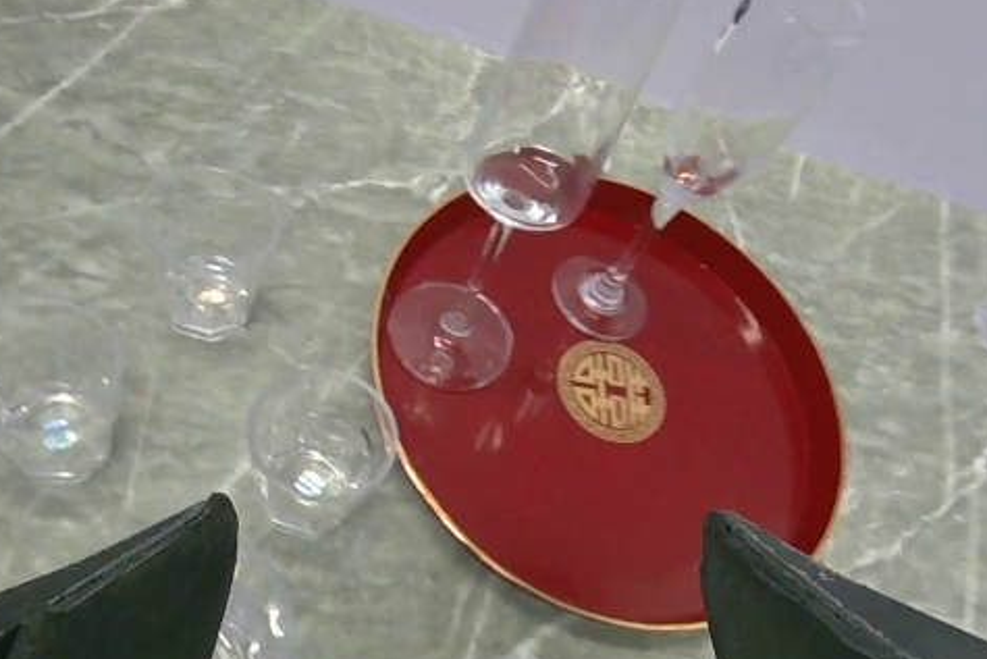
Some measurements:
Operator: Supposing the image were spun a quarter turn twice, would the short tumbler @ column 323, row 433 lie to the left or right of the gold emblem?
Robot: right
Operator: Suppose an object were set at the exact midpoint of the gold emblem and the short tumbler. Would it show up right of the gold emblem in the image?
Robot: no
